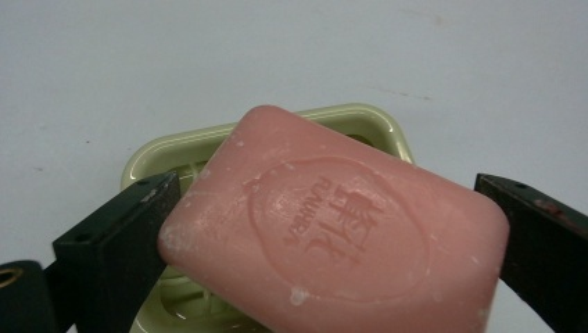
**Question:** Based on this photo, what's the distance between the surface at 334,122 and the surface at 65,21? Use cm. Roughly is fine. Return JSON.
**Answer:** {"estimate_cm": 20}

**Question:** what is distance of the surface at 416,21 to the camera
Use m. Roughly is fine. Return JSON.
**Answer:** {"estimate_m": 0.21}

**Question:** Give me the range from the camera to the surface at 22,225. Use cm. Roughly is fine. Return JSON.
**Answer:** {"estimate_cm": 15}

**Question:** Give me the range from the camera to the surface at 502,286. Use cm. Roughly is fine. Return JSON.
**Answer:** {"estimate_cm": 14}

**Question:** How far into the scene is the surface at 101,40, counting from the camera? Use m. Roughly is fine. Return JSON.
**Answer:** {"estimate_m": 0.20}

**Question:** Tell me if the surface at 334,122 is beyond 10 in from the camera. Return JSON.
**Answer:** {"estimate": false}

